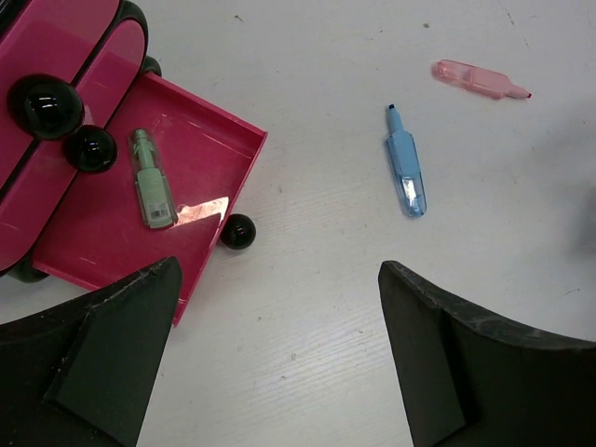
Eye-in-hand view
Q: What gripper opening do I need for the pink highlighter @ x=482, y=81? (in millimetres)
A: Around 27 mm
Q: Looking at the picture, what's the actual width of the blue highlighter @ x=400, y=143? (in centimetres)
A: Around 2.6 cm
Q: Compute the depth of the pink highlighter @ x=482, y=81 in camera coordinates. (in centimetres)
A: Around 39.2 cm
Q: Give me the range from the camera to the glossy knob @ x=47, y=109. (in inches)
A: Around 6.6 in
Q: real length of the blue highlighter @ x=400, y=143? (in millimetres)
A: Around 118 mm
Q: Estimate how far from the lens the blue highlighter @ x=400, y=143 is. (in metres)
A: Around 0.359 m
